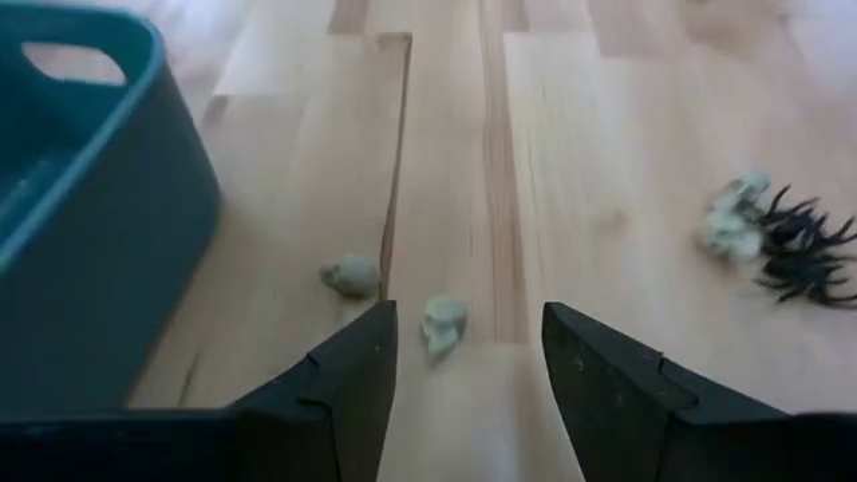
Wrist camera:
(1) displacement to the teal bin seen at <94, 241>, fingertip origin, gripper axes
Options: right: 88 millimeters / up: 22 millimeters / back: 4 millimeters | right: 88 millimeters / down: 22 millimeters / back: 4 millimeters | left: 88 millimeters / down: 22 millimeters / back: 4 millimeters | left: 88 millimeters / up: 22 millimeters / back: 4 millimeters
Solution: left: 88 millimeters / up: 22 millimeters / back: 4 millimeters
